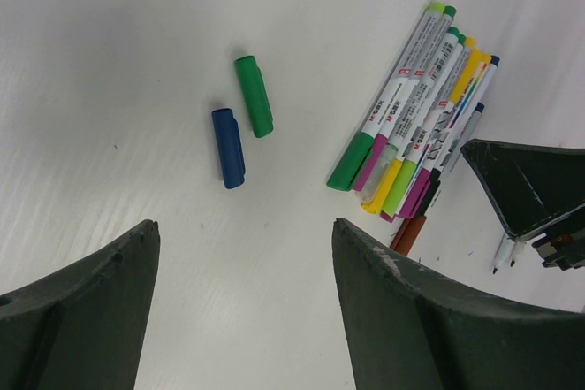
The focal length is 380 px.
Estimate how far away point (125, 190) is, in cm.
18.6
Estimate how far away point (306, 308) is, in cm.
27.2
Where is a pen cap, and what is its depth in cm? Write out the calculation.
Location: (224, 122)
Edge pixels: (222, 108), (236, 186)
Size in pixels = √((236 − 222)² + (186 − 108)²) = 79 px
Physical size ≈ 4.2 cm
Depth = focal length × physical size ÷ size in pixels = 380 × 4.2 ÷ 79 = 20.2 cm
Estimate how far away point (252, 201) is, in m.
0.22
